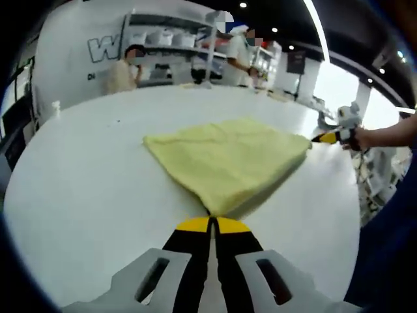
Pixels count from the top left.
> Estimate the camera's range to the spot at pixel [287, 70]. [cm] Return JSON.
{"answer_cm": 175.6}
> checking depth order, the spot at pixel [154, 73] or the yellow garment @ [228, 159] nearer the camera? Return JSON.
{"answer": "yellow garment @ [228, 159]"}
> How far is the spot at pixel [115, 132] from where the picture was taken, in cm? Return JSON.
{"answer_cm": 28.1}
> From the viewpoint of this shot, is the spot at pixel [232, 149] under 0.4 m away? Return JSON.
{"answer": true}
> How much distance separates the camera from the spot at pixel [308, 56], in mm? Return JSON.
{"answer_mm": 3223}
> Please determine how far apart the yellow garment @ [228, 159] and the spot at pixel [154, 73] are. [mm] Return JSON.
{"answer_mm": 2643}
